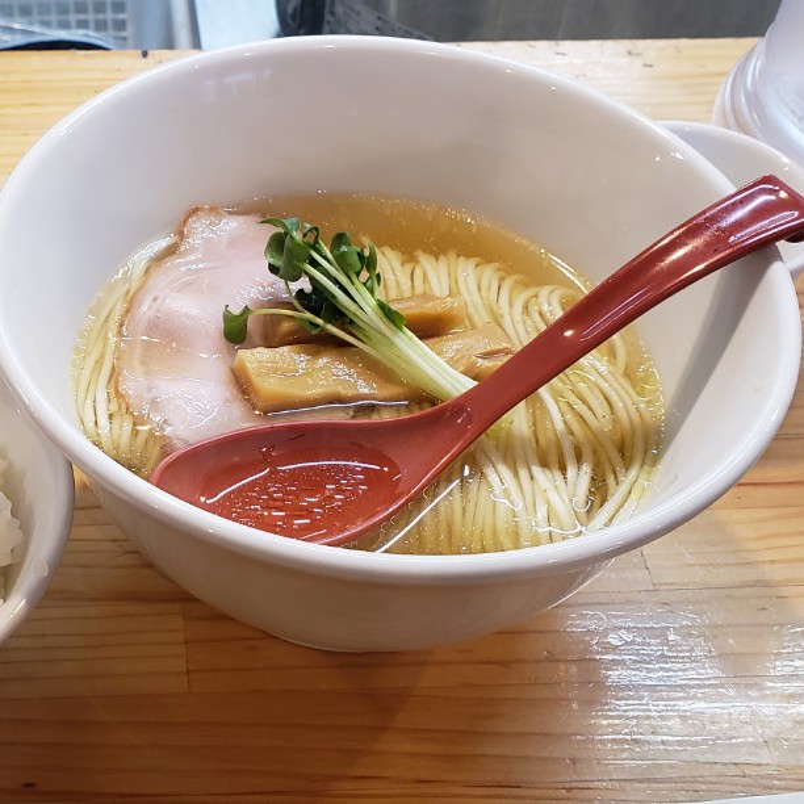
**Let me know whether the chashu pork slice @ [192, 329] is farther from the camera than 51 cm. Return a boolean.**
false

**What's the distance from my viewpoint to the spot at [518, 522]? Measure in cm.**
It's about 30.9 cm away.

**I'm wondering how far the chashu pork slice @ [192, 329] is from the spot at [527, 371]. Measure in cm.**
Just about 8.5 cm.

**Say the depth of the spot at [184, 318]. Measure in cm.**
The spot at [184, 318] sits about 33.0 cm away.

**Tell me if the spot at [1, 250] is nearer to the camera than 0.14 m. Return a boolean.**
false

